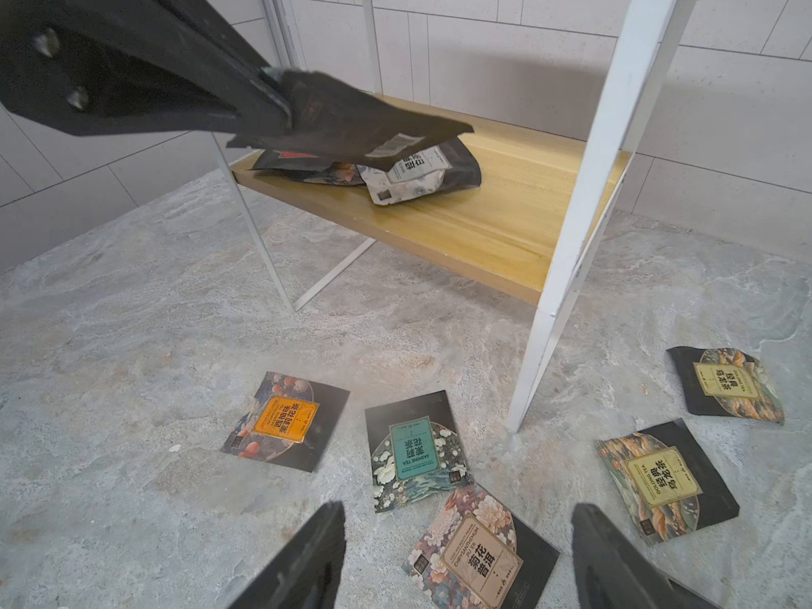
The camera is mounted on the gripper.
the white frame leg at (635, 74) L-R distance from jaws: Right: 5.8 centimeters
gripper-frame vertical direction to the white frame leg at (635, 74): Up
